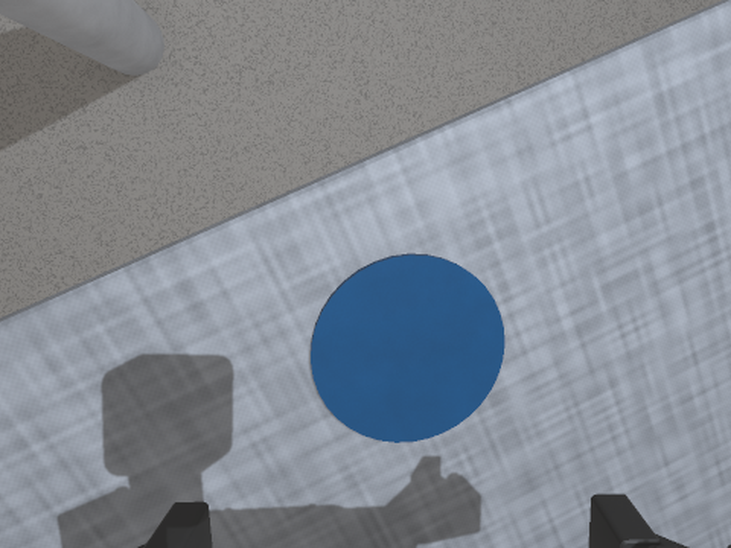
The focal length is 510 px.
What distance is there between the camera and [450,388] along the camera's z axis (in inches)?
9.92

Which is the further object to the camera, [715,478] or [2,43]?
[2,43]

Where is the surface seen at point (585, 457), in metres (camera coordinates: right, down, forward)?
(0.123, 0.102, 0.278)

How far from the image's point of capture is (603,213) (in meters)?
0.247

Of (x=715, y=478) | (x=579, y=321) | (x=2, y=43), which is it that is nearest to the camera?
(x=579, y=321)

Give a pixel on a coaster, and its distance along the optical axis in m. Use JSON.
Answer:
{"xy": [407, 347], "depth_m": 0.244}

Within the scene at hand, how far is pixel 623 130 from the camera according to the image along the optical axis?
0.238 m

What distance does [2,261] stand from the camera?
781 mm

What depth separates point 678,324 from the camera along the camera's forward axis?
26.7 centimetres

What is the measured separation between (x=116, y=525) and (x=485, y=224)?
0.738 feet

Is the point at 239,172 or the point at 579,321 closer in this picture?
the point at 579,321

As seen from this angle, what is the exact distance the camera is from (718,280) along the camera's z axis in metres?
0.265

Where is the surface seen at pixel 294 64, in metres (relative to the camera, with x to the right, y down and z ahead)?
(-0.105, -0.315, 0.773)

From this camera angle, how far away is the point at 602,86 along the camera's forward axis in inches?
9.14

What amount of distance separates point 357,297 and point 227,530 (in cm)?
13.4

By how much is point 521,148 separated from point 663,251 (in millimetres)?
97

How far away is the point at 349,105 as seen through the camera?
797 millimetres

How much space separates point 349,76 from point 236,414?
659 millimetres
